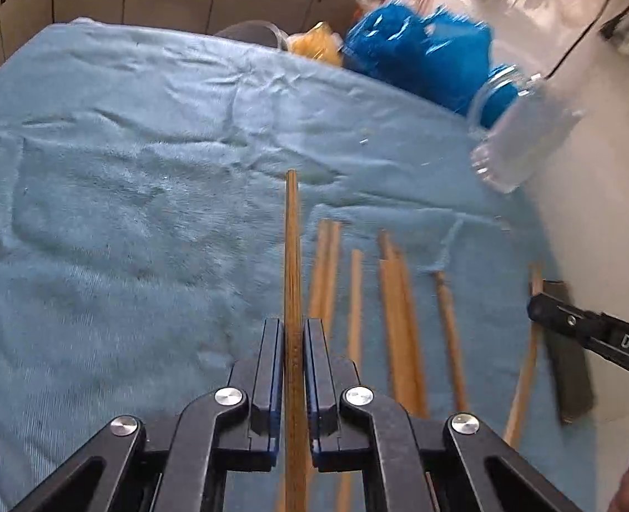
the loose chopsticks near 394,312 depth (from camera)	235 mm
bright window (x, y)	bright window not found
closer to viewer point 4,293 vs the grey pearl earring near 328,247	not found
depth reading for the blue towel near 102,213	192 mm
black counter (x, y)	not in this picture
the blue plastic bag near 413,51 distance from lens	546 mm
